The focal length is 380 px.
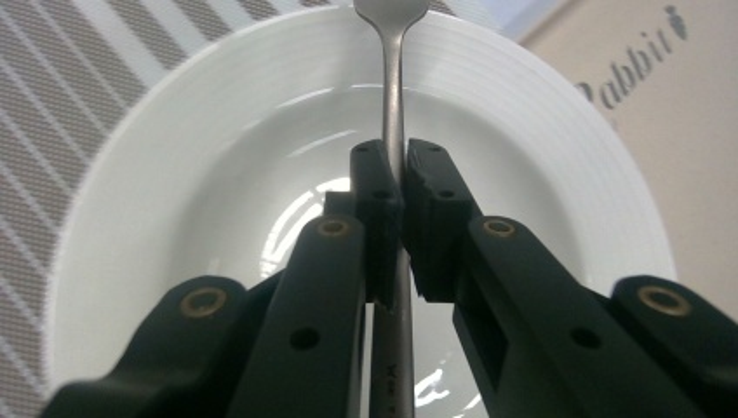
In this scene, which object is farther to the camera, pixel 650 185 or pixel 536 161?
pixel 650 185

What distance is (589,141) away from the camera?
0.479 ft

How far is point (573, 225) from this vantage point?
0.147 metres

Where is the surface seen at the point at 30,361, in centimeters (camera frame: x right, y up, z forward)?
(-12.9, -5.9, 14.4)

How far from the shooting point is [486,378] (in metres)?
0.071

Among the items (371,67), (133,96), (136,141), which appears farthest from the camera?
(133,96)

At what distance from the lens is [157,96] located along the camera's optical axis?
0.126m

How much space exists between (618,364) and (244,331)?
54 mm

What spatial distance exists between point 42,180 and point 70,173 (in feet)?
0.035

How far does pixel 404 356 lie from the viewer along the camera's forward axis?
87 millimetres

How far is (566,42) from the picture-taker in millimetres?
185

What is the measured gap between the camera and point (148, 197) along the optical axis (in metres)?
0.125

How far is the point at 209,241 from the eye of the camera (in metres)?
0.140

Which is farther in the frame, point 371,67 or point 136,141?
point 371,67

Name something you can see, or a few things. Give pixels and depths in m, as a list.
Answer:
- white plate (157, 175): 0.127 m
- fork (394, 79): 0.111 m

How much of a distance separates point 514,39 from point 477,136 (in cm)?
6.7

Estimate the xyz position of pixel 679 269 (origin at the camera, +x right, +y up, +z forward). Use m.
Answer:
(0.145, -0.028, 0.174)

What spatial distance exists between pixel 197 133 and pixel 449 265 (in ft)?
0.321
